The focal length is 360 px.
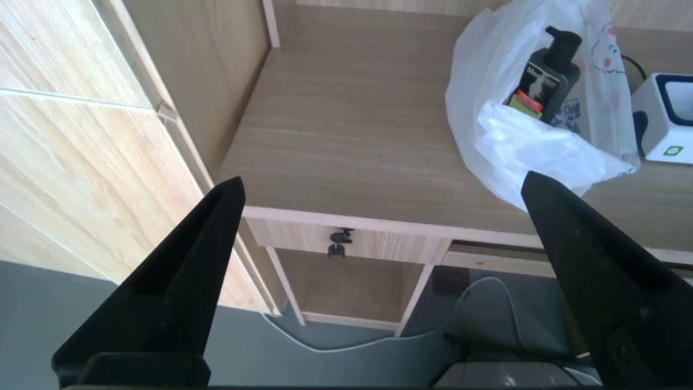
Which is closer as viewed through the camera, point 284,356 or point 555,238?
point 555,238

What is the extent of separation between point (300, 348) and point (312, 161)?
0.71 m

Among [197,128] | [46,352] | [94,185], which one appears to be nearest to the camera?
[197,128]

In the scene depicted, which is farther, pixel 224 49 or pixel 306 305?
pixel 306 305

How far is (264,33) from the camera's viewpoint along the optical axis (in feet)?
1.93

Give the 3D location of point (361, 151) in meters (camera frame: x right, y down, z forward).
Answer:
(0.021, -0.057, 0.484)

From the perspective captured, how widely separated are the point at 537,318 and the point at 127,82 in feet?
3.68

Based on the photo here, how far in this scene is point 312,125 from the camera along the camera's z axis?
20.09 inches

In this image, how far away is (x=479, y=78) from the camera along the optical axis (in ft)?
1.33

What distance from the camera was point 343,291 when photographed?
0.96 meters

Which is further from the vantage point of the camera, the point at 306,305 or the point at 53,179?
the point at 306,305

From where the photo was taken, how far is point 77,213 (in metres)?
0.64

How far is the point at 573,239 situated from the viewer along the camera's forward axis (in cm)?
9.9

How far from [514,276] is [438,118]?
78.3cm

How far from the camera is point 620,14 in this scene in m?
0.64

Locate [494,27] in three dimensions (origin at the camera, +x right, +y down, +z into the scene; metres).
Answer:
(0.195, -0.220, 0.476)

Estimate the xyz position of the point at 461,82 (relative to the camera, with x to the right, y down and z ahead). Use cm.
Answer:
(14.8, -14.4, 46.6)

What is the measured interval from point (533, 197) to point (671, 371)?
62 millimetres

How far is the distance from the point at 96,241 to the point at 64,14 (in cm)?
59.0

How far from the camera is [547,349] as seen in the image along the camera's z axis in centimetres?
98.5

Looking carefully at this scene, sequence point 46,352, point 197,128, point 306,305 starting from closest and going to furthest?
point 197,128 → point 306,305 → point 46,352

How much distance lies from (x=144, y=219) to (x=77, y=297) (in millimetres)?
769

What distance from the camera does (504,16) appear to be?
0.47m
